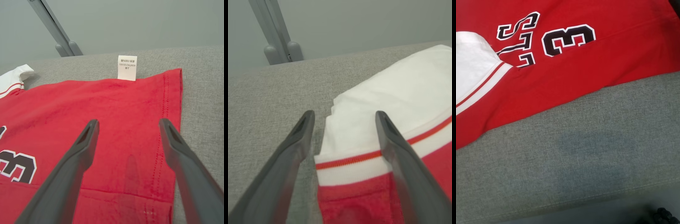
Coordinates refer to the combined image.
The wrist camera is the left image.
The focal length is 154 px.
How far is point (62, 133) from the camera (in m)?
0.18
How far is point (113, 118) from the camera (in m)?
0.17
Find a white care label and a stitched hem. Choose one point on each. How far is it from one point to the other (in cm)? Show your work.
White care label: at (127, 67), depth ≈ 19.3 cm
Stitched hem: at (172, 101), depth ≈ 15.7 cm
Difference across the image ≈ 6.4 cm
Depth difference = 19.3 − 15.7 = 3.6 cm
Total distance = √(difference across the image² + depth difference²) = √(6.4² + 3.6²) = 7.3 cm
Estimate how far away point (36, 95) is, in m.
0.23
